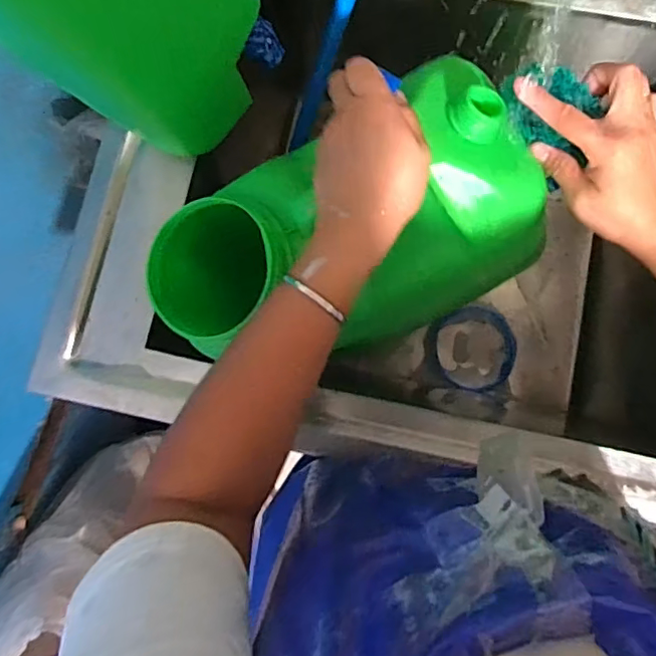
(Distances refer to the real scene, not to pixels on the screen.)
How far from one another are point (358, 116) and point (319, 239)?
88 millimetres

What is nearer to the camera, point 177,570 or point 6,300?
point 177,570

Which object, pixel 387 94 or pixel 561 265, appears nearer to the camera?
pixel 387 94

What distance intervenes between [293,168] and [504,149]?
0.175 metres

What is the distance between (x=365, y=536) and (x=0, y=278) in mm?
649

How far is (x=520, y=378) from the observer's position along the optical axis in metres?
0.874

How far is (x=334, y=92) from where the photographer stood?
0.378 m

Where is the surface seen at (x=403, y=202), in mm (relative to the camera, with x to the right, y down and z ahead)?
(51, -86, 363)

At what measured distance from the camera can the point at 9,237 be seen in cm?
73.8

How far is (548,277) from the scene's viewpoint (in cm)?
85.9

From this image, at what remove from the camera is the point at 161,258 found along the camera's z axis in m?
0.474

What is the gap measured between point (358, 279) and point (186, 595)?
193 mm

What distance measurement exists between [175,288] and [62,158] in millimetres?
397

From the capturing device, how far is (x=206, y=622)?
30.3cm

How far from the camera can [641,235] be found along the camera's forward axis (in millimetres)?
378

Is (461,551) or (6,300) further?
(6,300)

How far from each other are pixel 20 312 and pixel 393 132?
2.183 feet

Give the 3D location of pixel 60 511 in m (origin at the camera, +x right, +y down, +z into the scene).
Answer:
(-0.414, 0.271, 0.978)

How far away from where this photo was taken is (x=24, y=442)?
96.0 cm

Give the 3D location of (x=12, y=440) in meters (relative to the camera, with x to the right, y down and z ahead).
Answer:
(-0.478, 0.157, 0.938)

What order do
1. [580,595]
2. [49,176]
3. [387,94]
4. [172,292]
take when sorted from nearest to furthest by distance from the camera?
[580,595], [387,94], [172,292], [49,176]

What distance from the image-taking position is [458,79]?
0.404 metres

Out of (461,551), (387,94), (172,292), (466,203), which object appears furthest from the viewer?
(172,292)
